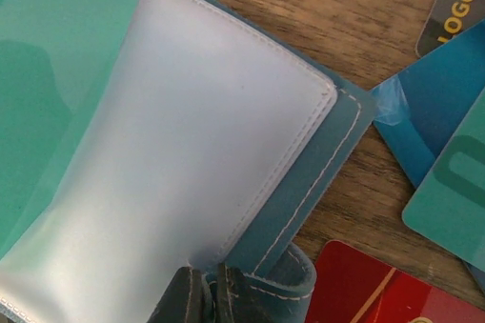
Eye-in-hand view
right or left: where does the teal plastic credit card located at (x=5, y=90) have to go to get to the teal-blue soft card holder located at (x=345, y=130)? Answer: right
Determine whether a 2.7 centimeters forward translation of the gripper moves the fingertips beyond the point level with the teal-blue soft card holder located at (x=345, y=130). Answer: yes
